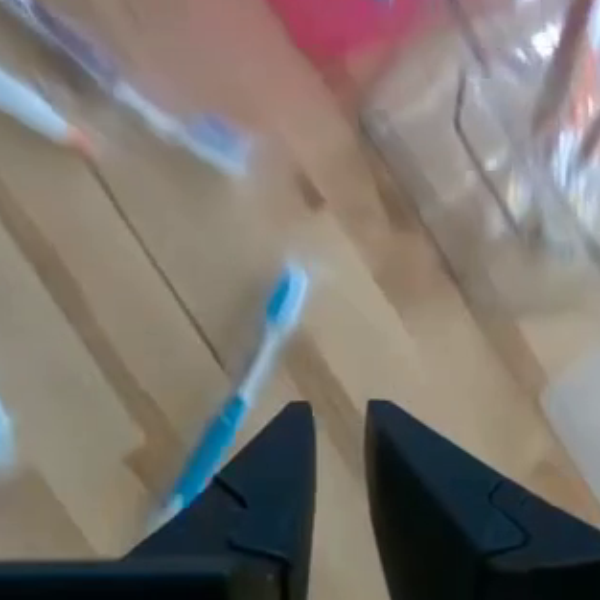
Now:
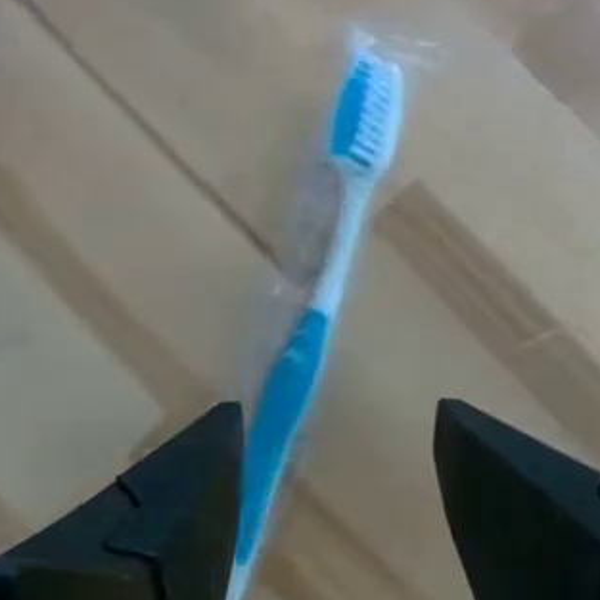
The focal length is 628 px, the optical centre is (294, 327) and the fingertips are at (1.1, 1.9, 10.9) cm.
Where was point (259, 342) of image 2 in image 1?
[205, 409]
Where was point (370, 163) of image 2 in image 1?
[283, 324]
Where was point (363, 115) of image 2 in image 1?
[284, 300]
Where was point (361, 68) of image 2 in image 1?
[288, 277]
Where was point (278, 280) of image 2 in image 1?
[221, 375]
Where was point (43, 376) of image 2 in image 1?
[79, 409]
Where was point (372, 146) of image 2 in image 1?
[286, 316]
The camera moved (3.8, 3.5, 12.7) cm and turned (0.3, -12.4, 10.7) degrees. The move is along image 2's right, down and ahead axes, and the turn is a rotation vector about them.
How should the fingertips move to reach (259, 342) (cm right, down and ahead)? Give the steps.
Same point in image 1: (205, 409)
Lens distortion: small
Corrected for the turn = (205, 409) rotated by (-0.3, 12.4, -10.7) degrees = (358, 414)
Parallax in x = 358 - 259 = 99 px
Pixels from centre = 358 - 294 = 64 px
Depth = (focal length * move right - pixels from centre * move ahead) / parallax = (628 * 3.8 - 64 * 12.7) / 99 = (2386.4 - 812.8) / 99 = 1573.6 / 99 = 15.9 cm
Right of the camera = (x - centre x) * depth / focal length = (259 - 294) * 15.9 / 628 = -0.9 cm
Down from the camera = (y - centre y) * depth / focal length = (342 - 327) * 15.9 / 628 = 0.4 cm
From the fingertips = (right, down, depth) - fingertips = (-0.9, 0.4, 15.9) - (1.1, 1.9, 10.9) = (-2.0, -1.5, 5.0) cm
Between the fingers? no
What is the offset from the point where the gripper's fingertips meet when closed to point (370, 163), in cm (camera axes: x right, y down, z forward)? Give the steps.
Same point in image 1: (283, 324)
Lens distortion: small
Corrected for the turn = (283, 324) rotated by (-0.3, 12.4, -10.7) degrees = (420, 317)
Parallax in y = 317 - 163 = 154 px
Pixels from centre = 317 - 327 = -10 px
Depth = (focal length * move down - pixels from centre * move ahead) / parallax = (628 * 3.5 - (-10) * 12.7) / 154 = (2198 - (-127)) / 154 = 2325 / 154 = 15.1 cm
Right of the camera = (x - centre x) * depth / focal length = (370 - 294) * 15.1 / 628 = 1.8 cm
Down from the camera = (y - centre y) * depth / focal length = (163 - 327) * 15.1 / 628 = -3.9 cm
From the fingertips = (right, down, depth) - fingertips = (1.8, -3.9, 15.1) - (1.1, 1.9, 10.9) = (0.7, -5.8, 4.2) cm
Between the fingers? no
